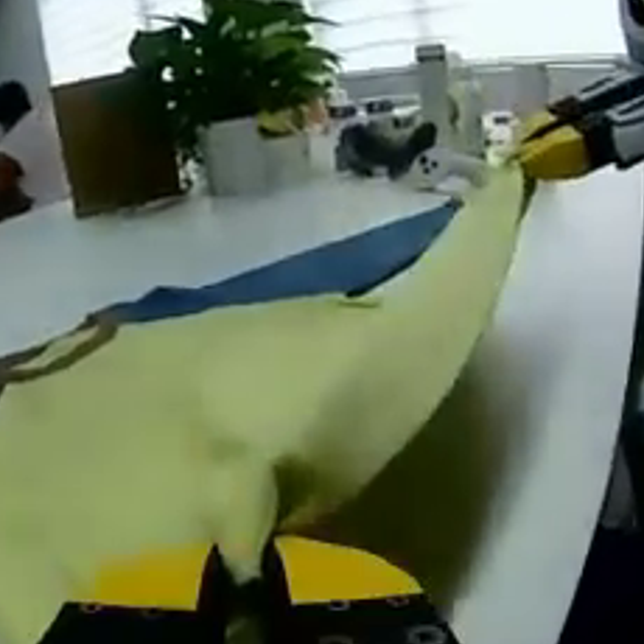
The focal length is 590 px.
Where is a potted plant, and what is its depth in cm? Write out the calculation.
Location: (233, 74)
Edges: (172, 129), (312, 42)
Size in the image = √((312 − 172)² + (129 − 42)²) = 165 px
Physical size ≈ 29.2 cm
Distance from the camera = focal length × physical size / size in the image = 590 × 29.2 / 165 = 104.4 cm
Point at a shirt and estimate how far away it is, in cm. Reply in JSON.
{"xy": [35, 144], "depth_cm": 265.3}
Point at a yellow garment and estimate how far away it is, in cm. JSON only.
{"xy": [233, 424], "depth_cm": 31.5}
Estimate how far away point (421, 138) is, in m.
0.894
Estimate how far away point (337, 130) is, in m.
1.080
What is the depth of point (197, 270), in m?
0.628
